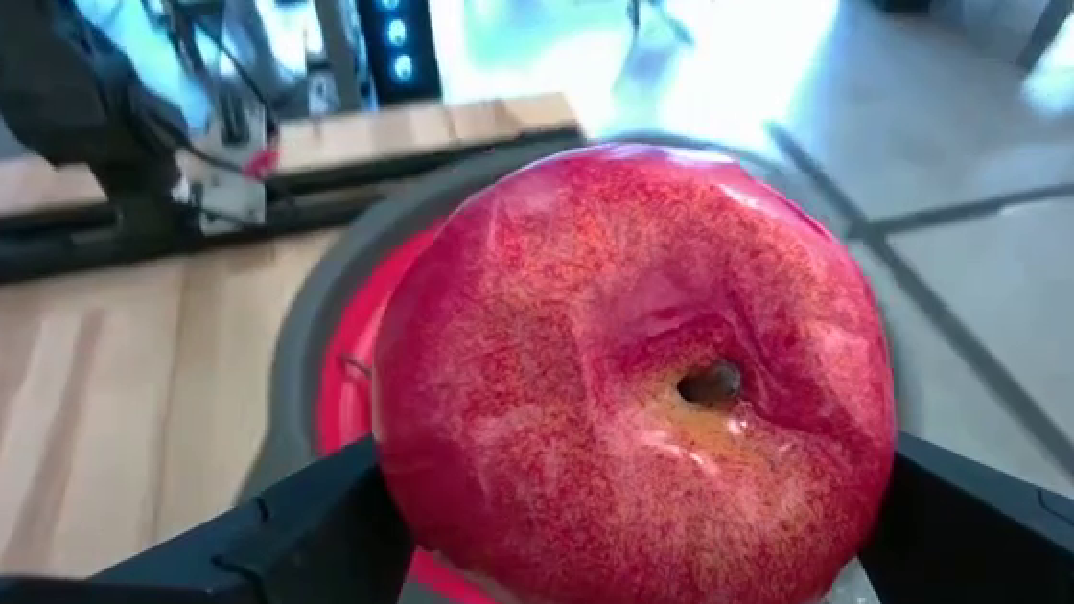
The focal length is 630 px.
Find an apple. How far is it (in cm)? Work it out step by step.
Position in the image: (633, 392)
Edge pixels: (396, 294), (880, 505)
Size in pixels = sqrt((880 - 396)^2 + (505 - 294)^2) = 528 px
Actual size: about 7.0 cm
Depth = focal length * actual size / size in pixels = 630 * 7.0 / 528 = 8.4 cm
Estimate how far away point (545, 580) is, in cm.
7.6
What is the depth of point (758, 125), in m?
2.36
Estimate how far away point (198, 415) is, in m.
0.42
